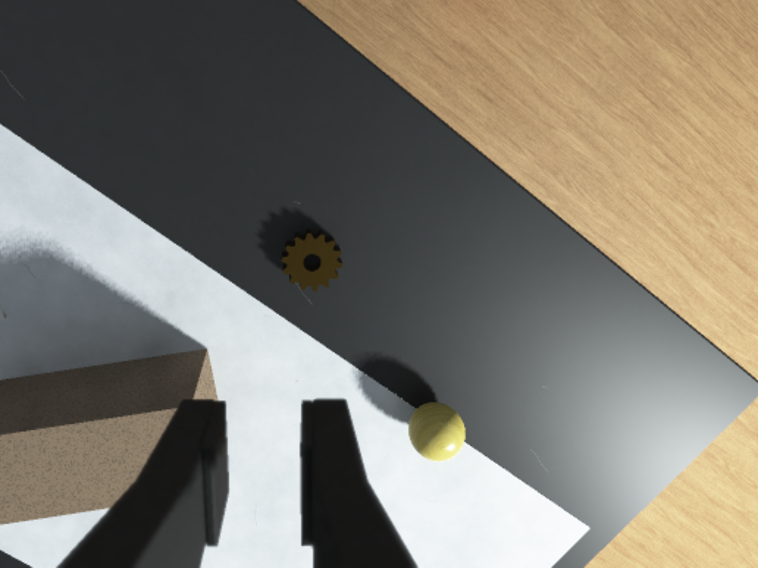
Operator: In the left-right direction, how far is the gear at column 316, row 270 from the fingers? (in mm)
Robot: right: 12
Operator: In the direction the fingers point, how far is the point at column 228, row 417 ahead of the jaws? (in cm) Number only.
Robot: 31.3
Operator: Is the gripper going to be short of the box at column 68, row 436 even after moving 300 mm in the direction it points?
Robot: nope
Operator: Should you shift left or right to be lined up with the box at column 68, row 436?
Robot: left
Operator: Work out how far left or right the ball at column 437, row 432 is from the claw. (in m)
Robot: right: 0.100
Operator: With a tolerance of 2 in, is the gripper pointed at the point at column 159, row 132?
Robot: nope
